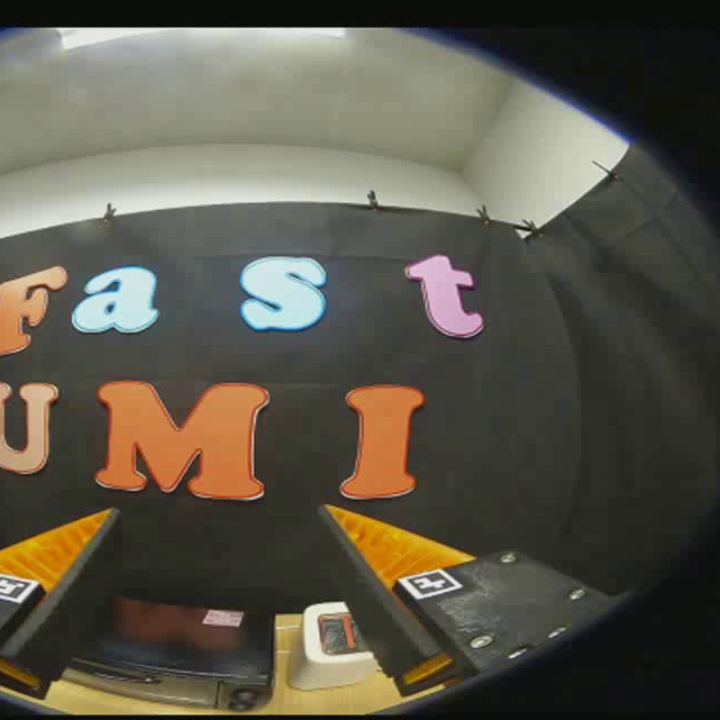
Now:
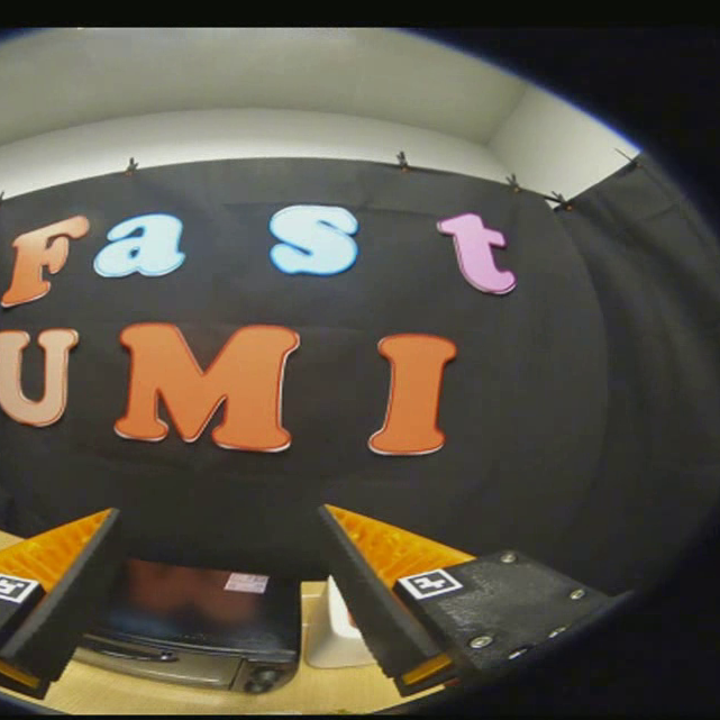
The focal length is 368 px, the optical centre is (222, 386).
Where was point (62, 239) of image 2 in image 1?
[41, 290]
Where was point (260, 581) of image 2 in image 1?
[235, 616]
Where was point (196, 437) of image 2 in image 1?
[173, 487]
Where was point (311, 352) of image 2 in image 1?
[281, 406]
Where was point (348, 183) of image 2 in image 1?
[318, 230]
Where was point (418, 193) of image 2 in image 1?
[387, 237]
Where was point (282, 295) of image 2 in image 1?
[253, 351]
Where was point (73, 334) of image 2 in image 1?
[53, 388]
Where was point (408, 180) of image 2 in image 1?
[377, 223]
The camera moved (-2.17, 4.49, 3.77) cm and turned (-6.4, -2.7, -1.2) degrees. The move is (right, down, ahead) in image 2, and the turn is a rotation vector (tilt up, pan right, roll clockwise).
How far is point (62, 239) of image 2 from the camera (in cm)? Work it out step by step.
Match in image 1: (41, 290)
Lens distortion: too large to triangulate
Depth ≈ 96.0 cm
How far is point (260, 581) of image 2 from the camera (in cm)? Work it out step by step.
Match in image 1: (235, 616)
Lens distortion: too large to triangulate
Depth ≈ 53.3 cm
